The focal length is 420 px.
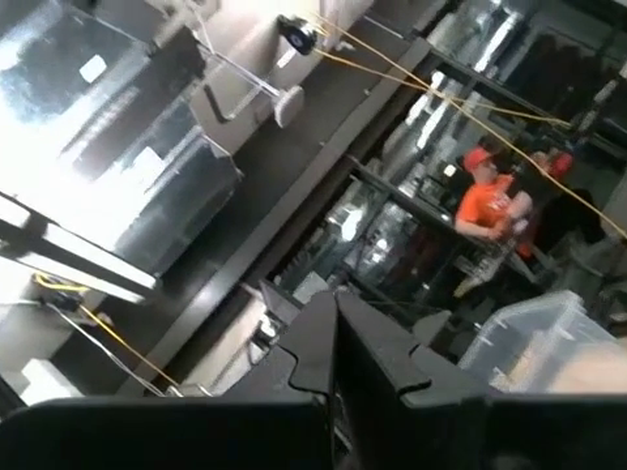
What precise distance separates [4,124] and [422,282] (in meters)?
3.251

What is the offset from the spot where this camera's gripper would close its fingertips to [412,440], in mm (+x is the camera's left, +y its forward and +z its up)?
(-6, -55, -7)

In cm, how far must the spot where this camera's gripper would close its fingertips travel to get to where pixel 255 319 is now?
363.8

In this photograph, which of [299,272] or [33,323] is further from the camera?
[299,272]

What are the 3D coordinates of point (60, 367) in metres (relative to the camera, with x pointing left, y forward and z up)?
(2.041, 3.325, -1.070)

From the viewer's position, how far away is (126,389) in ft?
10.783

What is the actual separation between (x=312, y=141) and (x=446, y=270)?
1771mm

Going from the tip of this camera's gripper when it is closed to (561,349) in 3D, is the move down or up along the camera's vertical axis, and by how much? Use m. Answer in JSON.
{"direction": "down", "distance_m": 0.094}

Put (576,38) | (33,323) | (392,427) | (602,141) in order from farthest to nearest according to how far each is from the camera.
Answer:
(576,38)
(602,141)
(33,323)
(392,427)

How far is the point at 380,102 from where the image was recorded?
4.326 meters

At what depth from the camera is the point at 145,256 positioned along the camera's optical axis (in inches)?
138.19

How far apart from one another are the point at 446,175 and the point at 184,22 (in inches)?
102.95

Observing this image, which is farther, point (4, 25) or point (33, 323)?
point (33, 323)

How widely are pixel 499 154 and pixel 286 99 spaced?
180.5 centimetres

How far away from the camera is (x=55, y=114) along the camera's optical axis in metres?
2.437

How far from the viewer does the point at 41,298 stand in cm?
291.2

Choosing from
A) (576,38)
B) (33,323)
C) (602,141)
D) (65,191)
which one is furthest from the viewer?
(576,38)

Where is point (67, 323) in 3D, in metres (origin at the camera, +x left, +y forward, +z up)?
(1.973, 3.307, -0.706)

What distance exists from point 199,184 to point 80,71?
1443mm

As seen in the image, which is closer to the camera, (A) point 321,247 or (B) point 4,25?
(B) point 4,25

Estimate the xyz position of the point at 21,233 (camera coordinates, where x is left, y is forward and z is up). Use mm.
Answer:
(1020, 1435, 7)

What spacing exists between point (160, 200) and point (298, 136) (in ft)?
5.074

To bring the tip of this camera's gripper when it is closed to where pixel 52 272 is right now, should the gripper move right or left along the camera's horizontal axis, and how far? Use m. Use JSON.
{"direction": "left", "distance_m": 1.084}

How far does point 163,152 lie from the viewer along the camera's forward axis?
3.294m

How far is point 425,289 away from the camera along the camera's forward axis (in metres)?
3.644

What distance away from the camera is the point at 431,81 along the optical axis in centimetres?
445.1

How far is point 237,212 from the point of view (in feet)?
12.914
